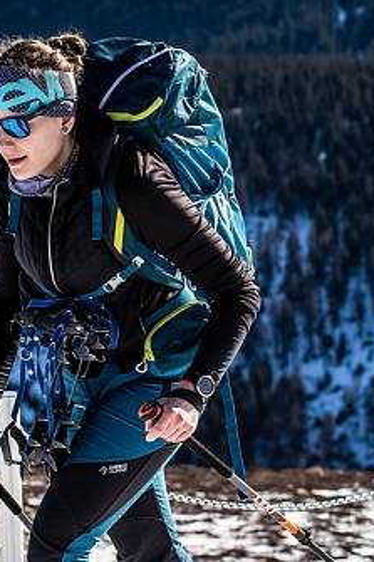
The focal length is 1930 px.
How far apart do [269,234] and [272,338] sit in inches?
166

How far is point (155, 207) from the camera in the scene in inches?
223

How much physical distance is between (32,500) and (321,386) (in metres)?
23.9

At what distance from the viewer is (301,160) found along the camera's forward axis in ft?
159

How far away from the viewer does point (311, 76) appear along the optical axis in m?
54.2

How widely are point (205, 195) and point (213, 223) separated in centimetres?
10

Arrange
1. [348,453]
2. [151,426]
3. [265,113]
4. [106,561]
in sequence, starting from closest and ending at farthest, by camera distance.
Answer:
[151,426] < [106,561] < [348,453] < [265,113]

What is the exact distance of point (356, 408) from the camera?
126ft

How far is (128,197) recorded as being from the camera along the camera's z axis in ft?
18.6

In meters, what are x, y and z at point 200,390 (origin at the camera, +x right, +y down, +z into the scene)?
(0.04, 0.32, 5.71)

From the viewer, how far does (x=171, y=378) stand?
5927 millimetres

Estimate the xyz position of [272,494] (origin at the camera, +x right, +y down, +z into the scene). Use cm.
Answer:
(76, 191, 1732)

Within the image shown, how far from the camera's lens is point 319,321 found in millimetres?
41639

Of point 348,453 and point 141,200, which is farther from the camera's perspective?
point 348,453

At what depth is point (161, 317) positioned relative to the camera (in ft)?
19.3

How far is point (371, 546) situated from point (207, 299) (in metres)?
8.91

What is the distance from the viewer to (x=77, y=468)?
19.0 ft

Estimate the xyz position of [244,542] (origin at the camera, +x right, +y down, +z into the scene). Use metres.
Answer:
(0.43, 1.96, 14.48)

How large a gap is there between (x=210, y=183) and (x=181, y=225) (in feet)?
1.05

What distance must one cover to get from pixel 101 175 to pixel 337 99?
153 ft

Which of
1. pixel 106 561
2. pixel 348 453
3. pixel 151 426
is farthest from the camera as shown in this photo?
pixel 348 453

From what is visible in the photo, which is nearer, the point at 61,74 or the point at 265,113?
the point at 61,74

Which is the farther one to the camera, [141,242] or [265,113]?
[265,113]
